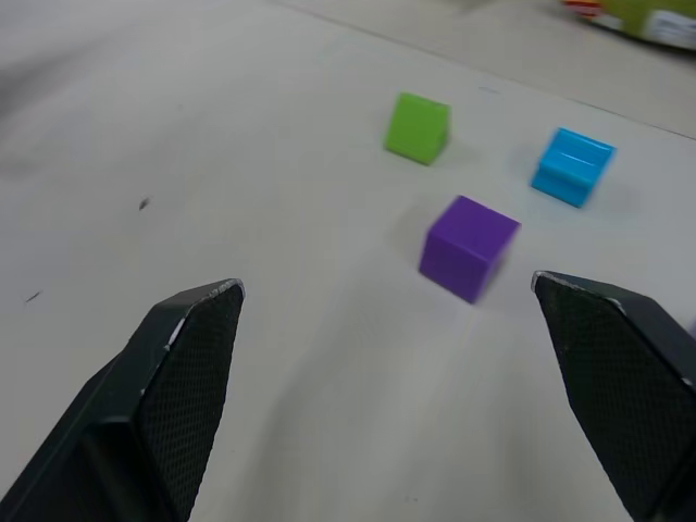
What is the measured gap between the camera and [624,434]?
70 millimetres

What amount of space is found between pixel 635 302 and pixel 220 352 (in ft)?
0.256

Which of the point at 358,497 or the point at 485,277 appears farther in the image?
the point at 485,277

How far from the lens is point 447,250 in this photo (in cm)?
17.1

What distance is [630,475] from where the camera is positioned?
69mm

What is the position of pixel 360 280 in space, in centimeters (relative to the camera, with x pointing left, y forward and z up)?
(-0.5, 18.7, -1.0)

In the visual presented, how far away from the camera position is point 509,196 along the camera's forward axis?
0.766 ft

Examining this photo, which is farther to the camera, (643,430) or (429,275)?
(429,275)

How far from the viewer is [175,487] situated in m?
0.065

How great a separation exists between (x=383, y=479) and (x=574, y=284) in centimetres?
8.8

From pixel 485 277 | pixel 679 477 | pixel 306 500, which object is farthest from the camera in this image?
pixel 485 277

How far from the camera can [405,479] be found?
0.134 metres

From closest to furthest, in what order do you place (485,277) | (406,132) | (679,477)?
(679,477)
(485,277)
(406,132)

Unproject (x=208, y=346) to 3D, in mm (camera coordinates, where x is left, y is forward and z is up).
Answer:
(26, 79, -16)

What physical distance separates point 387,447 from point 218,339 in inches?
3.22

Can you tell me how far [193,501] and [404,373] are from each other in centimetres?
9.8

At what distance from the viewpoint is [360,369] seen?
158mm

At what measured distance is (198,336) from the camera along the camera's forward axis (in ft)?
0.245

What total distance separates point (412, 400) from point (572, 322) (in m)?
0.078

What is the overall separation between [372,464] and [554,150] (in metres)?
0.184

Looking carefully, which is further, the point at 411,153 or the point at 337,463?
the point at 411,153

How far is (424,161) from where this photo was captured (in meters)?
0.242

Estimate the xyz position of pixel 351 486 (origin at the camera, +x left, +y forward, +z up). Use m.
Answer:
(-0.001, 0.132, -0.072)
